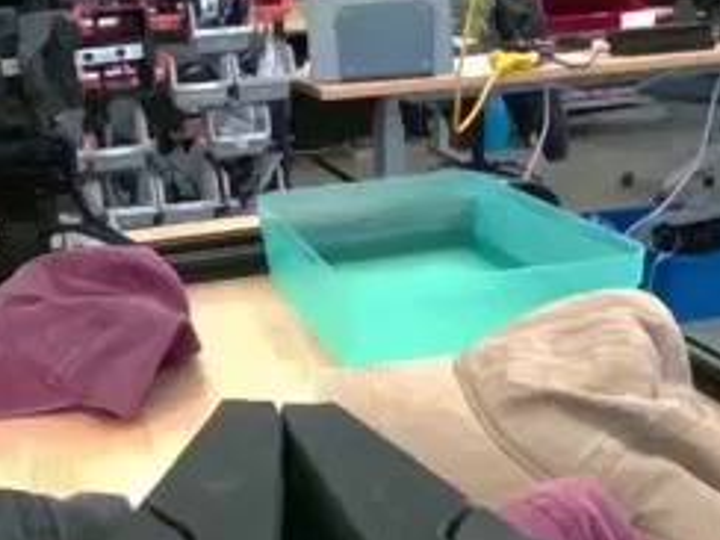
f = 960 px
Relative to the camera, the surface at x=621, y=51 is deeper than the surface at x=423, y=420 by 2.02 m.
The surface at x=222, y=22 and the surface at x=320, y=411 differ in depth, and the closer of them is the surface at x=320, y=411.
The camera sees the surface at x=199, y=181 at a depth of 2.30 m.
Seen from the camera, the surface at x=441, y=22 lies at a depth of 2.26 m.
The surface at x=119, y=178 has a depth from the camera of 2.27 m.
